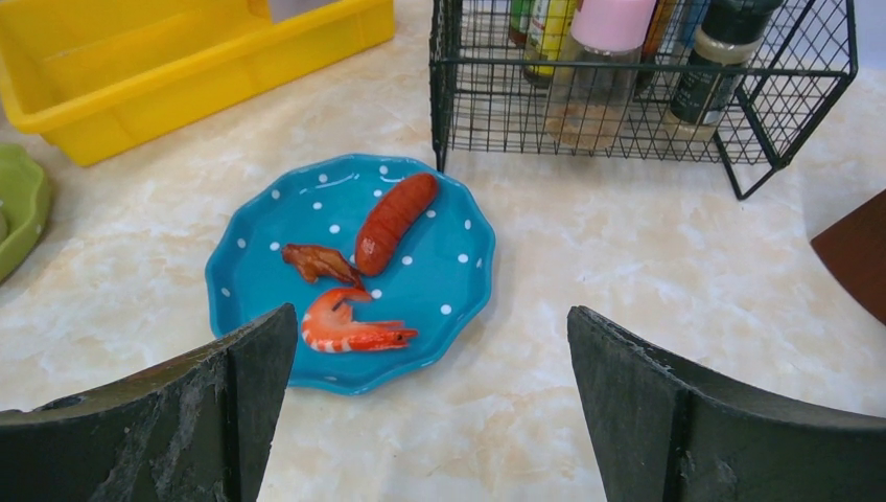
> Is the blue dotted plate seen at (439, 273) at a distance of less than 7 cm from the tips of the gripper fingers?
no
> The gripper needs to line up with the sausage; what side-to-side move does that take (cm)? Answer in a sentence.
The lateral move that lines the hand up with the sausage is 2.9 cm left.
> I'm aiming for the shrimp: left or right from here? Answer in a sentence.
To bring the tool in line with the shrimp, nudge it left.
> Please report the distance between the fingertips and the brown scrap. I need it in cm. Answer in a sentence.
Right now, the brown scrap is 17.6 cm from the gripper tips.
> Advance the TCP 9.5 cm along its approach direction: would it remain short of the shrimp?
no
